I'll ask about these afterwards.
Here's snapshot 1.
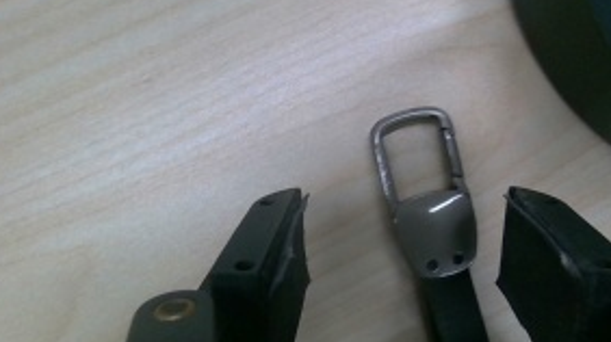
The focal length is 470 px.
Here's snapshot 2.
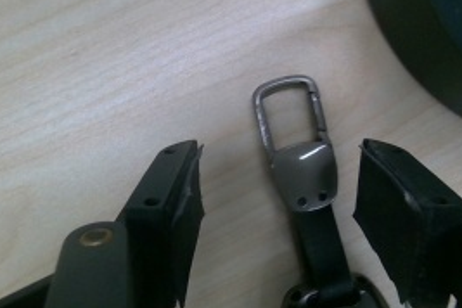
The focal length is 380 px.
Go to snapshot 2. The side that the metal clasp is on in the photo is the right.
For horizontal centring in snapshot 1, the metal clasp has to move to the left.
